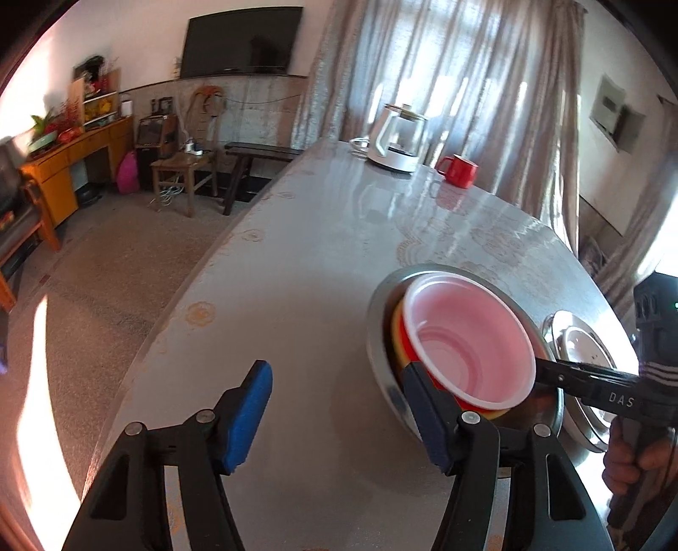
What is the depth value of the surface at (315, 93)? Roughly is fine. Answer in a sentence. The range from the camera to the surface at (315, 93) is 1.38 m.
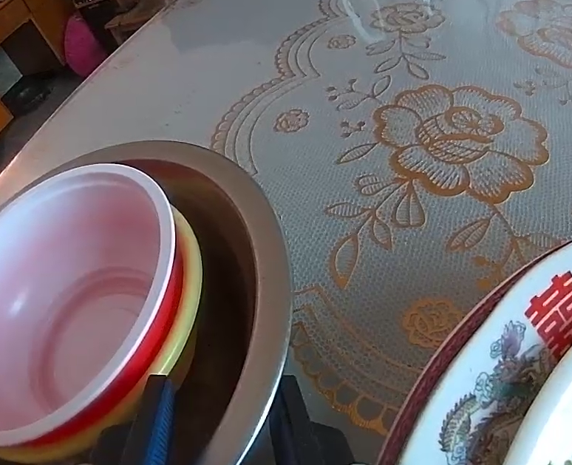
What is the depth value of the surface at (499, 119)? Roughly is fine. Answer in a sentence. The range from the camera to the surface at (499, 119) is 0.21 m.
